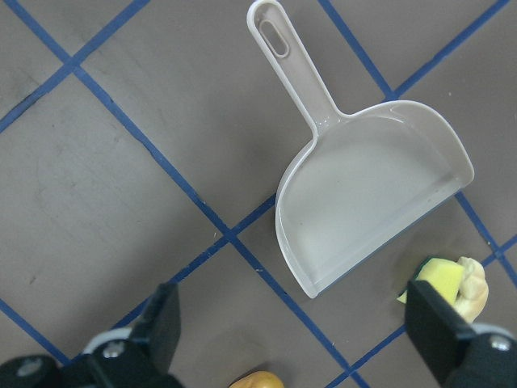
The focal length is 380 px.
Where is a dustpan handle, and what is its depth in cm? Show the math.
Location: (270, 26)
Edges: (277, 73), (308, 55)
Apparent span = sqrt((308 - 277)^2 + (73 - 55)^2) = 36 px
Actual span: about 3.8 cm
Depth = focal length * actual span / apparent span = 380 * 3.8 / 36 = 40.1 cm
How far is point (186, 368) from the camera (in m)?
0.452
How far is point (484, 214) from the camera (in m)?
0.462
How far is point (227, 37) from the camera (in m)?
0.387
